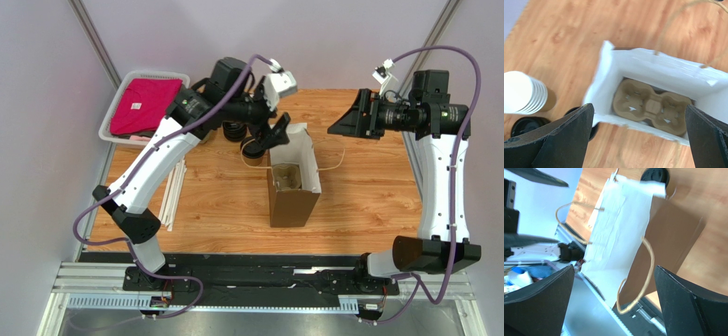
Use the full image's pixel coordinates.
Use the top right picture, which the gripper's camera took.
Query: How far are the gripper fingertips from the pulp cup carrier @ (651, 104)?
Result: 0.321 metres.
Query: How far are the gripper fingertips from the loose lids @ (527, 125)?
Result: 0.429 metres.
